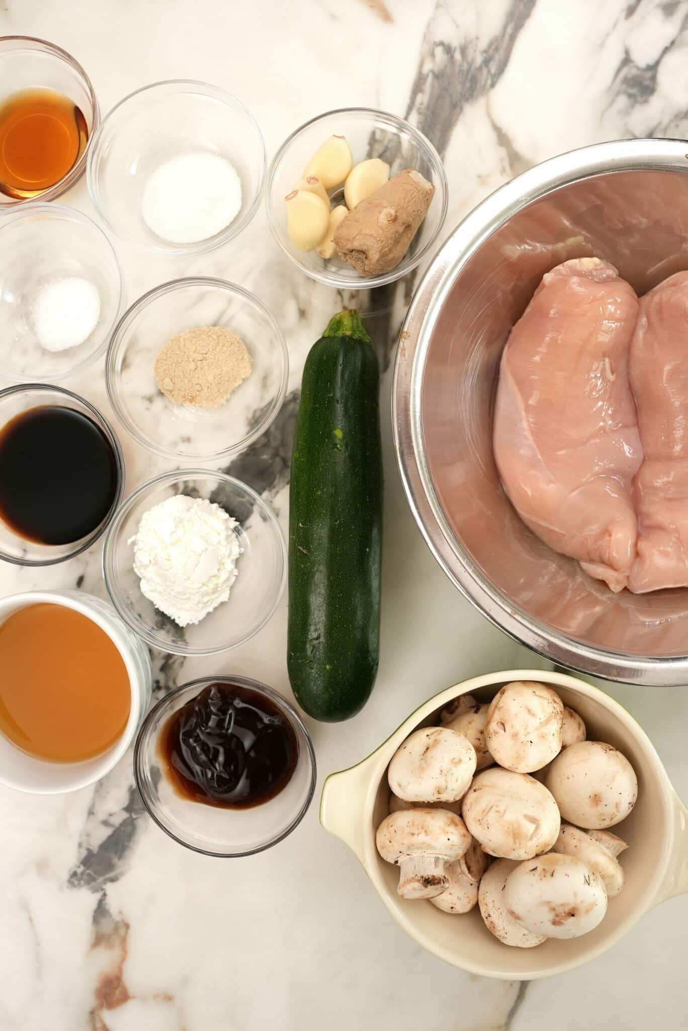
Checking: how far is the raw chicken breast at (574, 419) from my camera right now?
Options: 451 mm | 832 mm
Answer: 451 mm
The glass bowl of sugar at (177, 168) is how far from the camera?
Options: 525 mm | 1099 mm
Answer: 525 mm
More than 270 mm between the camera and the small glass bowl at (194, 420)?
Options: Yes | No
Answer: Yes
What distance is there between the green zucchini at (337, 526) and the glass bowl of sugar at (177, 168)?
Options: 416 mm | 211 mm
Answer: 211 mm
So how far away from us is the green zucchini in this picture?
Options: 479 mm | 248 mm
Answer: 479 mm
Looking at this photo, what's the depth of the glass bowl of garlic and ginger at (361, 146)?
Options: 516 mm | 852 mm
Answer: 516 mm
